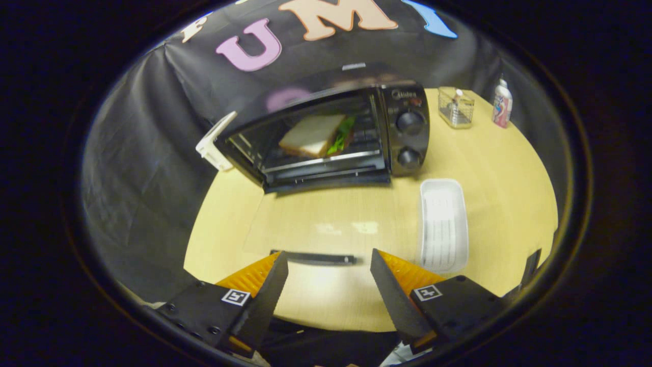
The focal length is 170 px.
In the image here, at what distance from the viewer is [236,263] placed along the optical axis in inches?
10.94

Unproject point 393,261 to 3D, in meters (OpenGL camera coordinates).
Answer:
(0.049, -0.064, -0.113)

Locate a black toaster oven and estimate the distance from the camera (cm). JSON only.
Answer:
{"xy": [326, 135], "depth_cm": 26.6}

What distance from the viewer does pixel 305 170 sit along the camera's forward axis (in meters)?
0.311

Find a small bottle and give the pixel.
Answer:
(502, 104)

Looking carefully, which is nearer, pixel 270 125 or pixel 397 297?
pixel 397 297

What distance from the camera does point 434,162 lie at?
0.961 ft

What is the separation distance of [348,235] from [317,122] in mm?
246

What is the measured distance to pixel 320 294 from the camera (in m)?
0.208

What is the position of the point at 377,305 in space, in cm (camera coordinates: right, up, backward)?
(6.7, -18.7, -17.5)

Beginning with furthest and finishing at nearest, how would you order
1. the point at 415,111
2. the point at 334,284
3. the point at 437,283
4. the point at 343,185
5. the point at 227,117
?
the point at 227,117 → the point at 343,185 → the point at 334,284 → the point at 415,111 → the point at 437,283

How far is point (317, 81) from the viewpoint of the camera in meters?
0.226

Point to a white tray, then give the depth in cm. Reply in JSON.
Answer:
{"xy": [443, 224], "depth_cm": 21.0}

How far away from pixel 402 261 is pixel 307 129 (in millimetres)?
285

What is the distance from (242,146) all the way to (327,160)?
154 mm

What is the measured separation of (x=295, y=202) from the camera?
33.2cm

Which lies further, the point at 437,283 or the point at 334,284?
the point at 334,284

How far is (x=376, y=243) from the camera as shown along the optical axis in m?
0.237

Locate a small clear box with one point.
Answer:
(456, 106)

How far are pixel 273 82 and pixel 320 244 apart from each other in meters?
0.722

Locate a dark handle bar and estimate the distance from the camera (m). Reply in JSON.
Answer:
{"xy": [316, 258], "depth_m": 0.201}

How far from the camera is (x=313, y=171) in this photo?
12.17 inches
